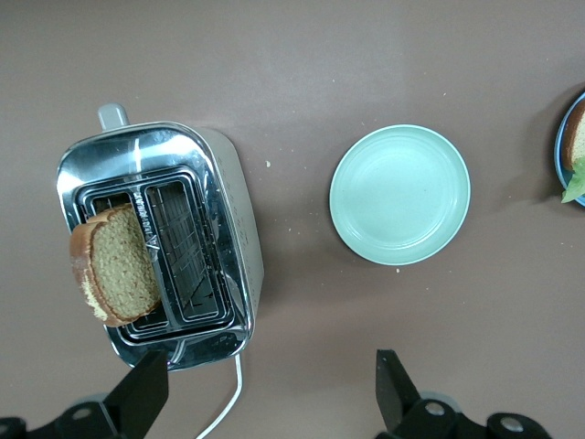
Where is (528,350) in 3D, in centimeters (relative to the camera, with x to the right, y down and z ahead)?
(38.7, 21.1, 58.2)

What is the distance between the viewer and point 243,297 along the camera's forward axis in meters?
0.357

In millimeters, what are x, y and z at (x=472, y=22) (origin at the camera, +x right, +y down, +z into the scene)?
(237, -269, 470)

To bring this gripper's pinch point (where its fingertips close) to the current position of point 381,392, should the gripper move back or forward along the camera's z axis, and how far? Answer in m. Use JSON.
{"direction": "back", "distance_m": 0.023}

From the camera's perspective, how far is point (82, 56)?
1.533ft

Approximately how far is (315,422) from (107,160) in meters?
0.531

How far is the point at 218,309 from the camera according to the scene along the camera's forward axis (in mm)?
355

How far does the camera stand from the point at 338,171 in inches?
19.20

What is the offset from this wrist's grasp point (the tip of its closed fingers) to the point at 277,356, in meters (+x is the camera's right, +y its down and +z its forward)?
(-0.019, 0.153, 0.409)

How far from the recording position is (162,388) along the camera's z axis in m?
0.146

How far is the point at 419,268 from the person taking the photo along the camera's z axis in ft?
1.792

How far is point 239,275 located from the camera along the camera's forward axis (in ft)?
1.147

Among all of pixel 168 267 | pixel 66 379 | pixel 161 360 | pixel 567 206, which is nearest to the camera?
pixel 161 360

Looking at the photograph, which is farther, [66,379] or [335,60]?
[66,379]

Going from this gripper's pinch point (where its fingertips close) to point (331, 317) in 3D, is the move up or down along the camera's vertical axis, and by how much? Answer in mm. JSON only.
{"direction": "down", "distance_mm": 87}

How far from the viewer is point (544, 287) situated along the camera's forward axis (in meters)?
0.558

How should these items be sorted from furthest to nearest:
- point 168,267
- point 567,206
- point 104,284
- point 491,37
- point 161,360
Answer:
point 567,206 → point 491,37 → point 168,267 → point 104,284 → point 161,360

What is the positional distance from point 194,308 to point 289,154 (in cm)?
25.1

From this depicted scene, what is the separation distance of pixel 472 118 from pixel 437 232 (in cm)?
16.9

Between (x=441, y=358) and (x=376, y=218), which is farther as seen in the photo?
(x=441, y=358)

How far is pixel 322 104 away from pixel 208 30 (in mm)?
178

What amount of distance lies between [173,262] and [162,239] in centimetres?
2.7

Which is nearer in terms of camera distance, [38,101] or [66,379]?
[38,101]

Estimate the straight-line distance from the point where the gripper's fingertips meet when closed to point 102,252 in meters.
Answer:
0.213

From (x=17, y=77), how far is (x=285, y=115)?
362 mm

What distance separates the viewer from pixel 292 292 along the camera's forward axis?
0.549m

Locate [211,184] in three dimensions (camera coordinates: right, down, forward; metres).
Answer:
(-0.077, -0.036, 0.326)
